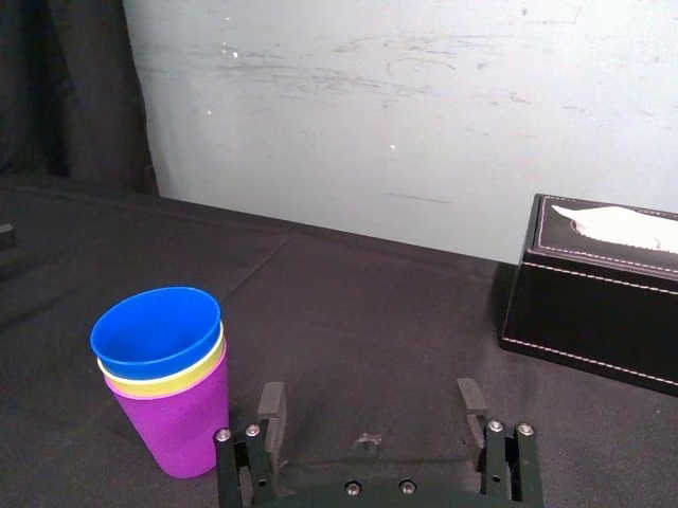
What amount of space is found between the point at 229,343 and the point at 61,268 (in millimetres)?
247

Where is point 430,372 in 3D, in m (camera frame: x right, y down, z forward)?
(0.069, 0.088, 0.328)

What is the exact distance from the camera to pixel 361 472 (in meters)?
0.255

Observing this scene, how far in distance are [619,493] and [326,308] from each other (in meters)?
0.254

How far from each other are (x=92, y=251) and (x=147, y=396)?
0.367 metres

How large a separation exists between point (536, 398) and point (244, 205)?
770mm

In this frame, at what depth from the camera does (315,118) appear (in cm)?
76.9

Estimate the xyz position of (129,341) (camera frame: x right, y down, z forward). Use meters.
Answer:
(-0.119, 0.045, 0.232)

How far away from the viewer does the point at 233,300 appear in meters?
0.411

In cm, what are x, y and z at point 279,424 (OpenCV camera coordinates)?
(-2.4, 6.2, 15.7)

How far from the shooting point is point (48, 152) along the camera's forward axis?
0.767 meters

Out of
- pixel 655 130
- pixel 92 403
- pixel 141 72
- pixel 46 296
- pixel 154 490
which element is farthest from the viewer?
pixel 141 72

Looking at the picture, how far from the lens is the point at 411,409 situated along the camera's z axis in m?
0.297

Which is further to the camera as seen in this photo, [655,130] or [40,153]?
[40,153]

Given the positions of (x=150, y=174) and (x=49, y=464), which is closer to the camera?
(x=49, y=464)

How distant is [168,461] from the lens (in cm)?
23.6

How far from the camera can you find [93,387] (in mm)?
312

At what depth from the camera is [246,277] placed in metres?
0.445

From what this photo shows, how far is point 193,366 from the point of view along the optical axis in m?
0.202

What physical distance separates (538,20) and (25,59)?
2.639ft

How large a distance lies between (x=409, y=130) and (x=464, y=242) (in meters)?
0.225

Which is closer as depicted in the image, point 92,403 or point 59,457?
point 59,457

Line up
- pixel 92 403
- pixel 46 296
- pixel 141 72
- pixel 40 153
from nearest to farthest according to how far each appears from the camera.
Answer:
pixel 92 403 → pixel 46 296 → pixel 40 153 → pixel 141 72
